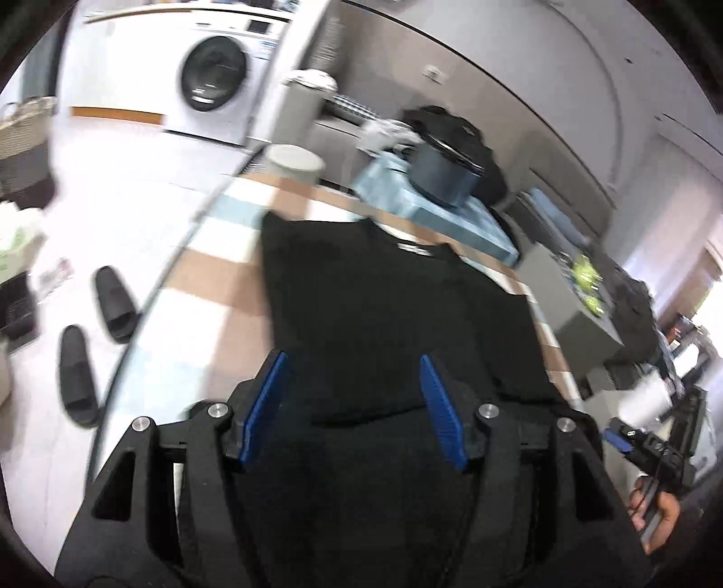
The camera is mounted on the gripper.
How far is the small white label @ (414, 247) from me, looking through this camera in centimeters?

Its depth is about 54.2 cm.

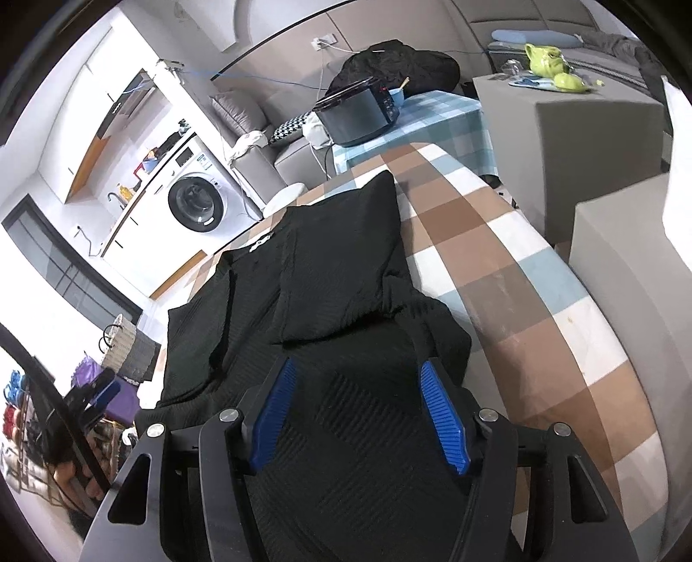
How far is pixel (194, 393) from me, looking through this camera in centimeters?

Its depth is about 30.3 cm.

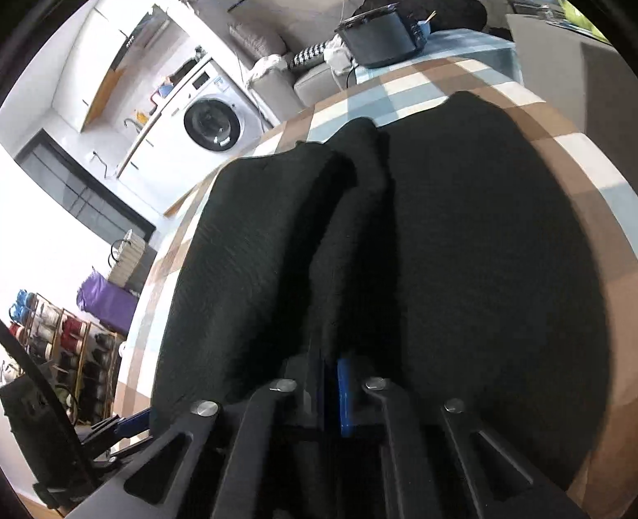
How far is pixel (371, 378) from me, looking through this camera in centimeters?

Its depth is about 8.6 cm.

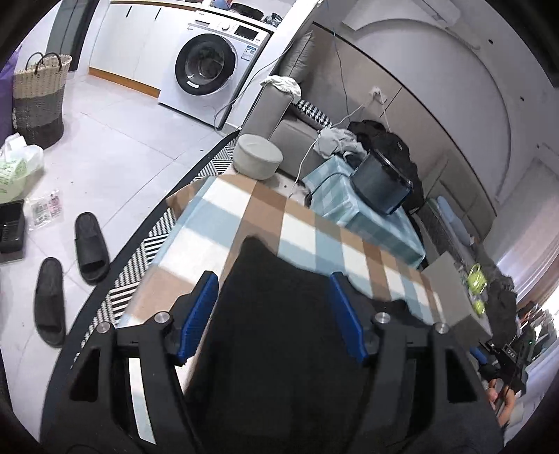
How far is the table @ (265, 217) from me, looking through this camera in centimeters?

Its depth is about 37.3 cm.

